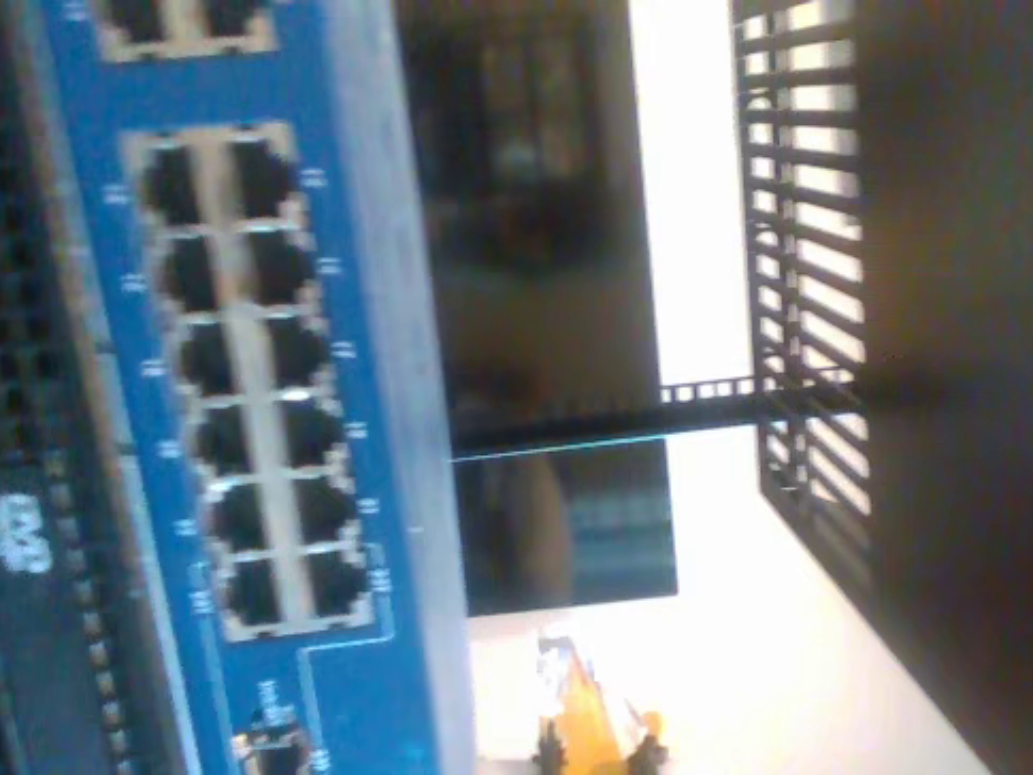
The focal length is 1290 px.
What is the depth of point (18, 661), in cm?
21.6
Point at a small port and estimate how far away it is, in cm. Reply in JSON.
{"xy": [265, 175], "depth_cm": 21.1}
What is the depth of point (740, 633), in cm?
324.9
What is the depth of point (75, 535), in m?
0.212
